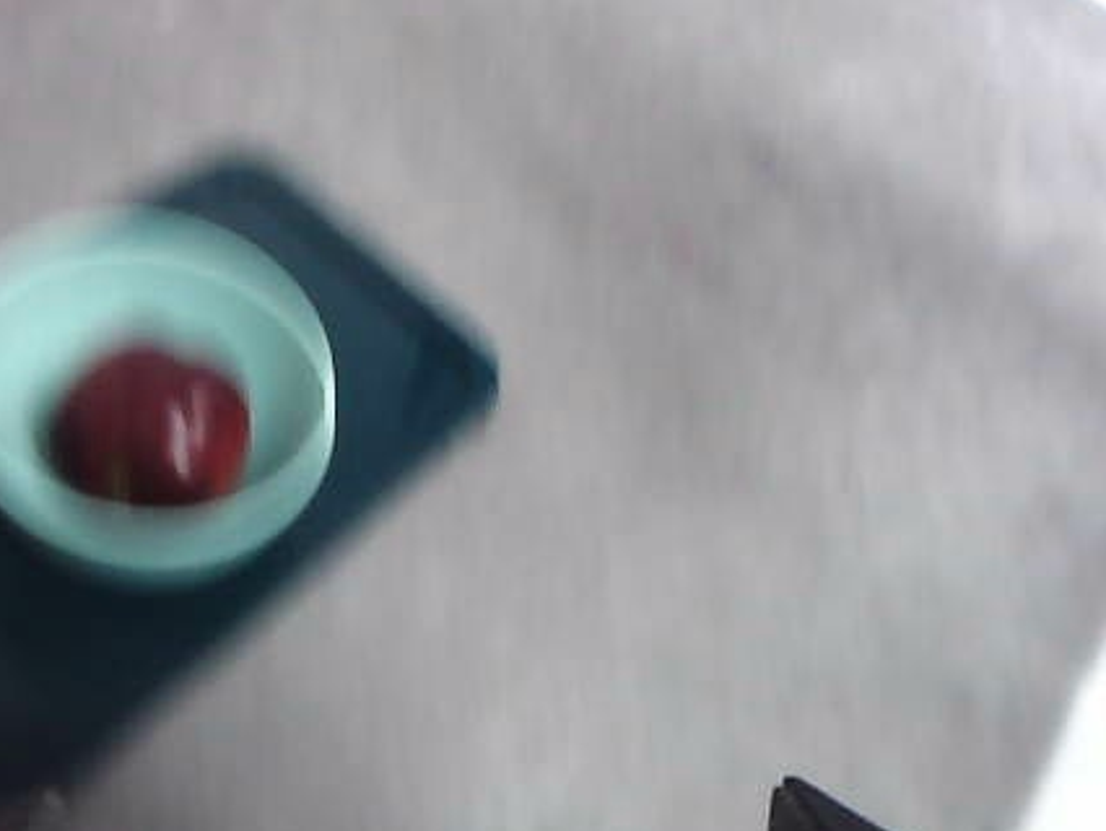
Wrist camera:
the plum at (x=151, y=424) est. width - 6 centimeters.
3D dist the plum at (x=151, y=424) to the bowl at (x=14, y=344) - 6 centimeters.
